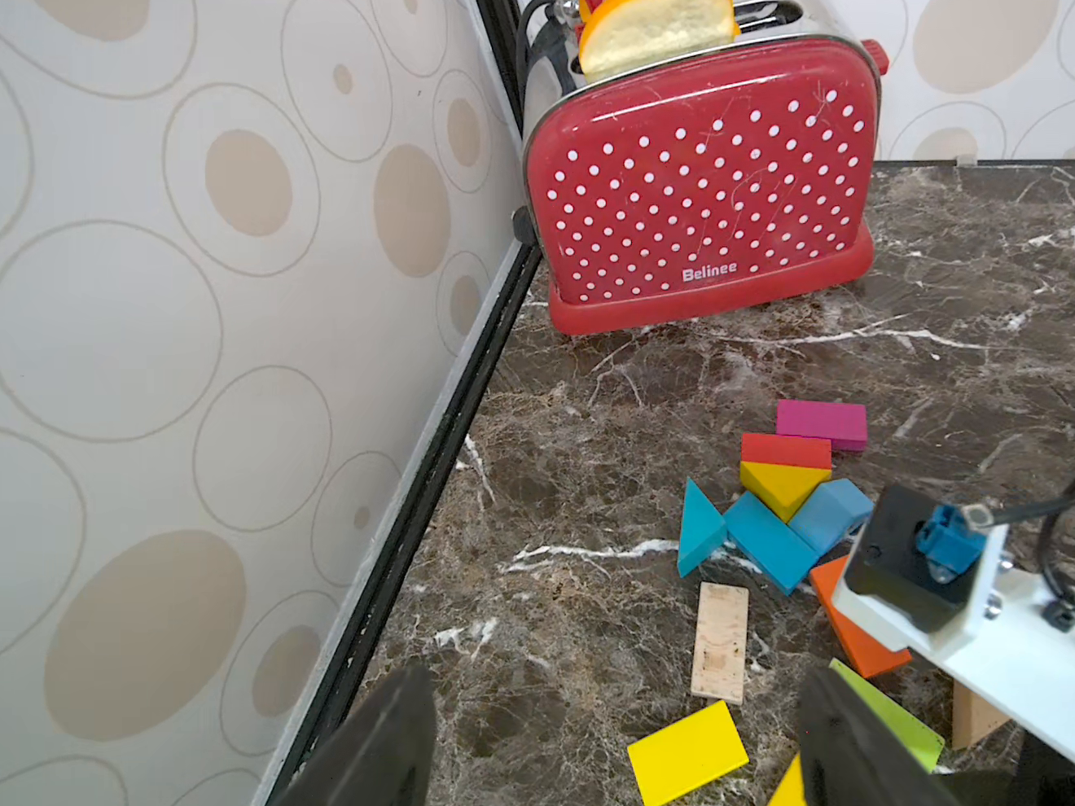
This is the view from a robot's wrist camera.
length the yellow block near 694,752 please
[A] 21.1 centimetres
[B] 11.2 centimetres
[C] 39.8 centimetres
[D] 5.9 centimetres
D
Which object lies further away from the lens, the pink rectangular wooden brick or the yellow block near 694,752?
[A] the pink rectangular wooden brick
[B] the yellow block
A
